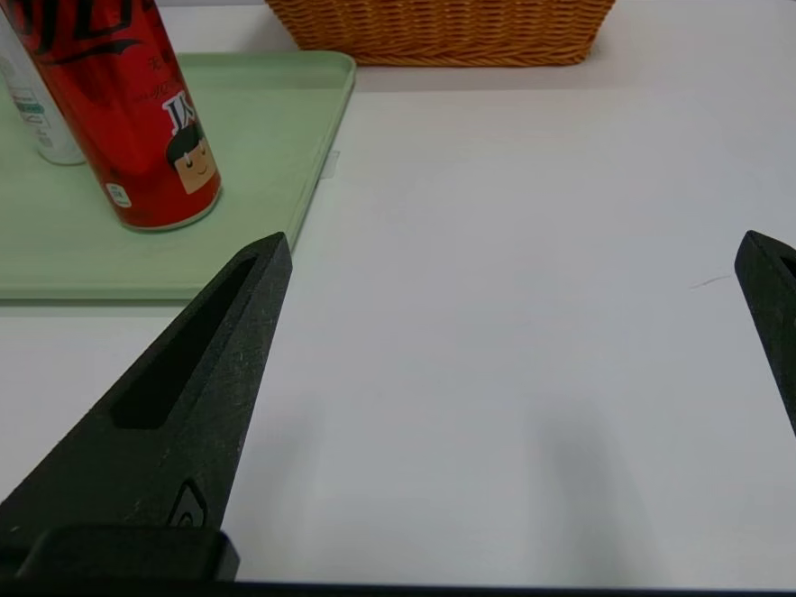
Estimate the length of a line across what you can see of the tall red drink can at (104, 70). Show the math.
Real span ≈ 5.5 cm
Edges: (54, 99), (167, 36)
Apparent span = √((167 − 54)² + (99 − 36)²) = 129 px
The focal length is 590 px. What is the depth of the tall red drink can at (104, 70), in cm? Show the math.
Depth = focal length × real span / apparent span = 590 × 5.5 / 129 = 25.2 cm
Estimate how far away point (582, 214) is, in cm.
30.9
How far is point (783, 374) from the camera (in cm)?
10.0
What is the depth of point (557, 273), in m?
0.275
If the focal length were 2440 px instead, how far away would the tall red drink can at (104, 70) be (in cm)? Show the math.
Depth = focal length × real span / apparent span = 2440 × 5.5 / 129 = 104.0 cm
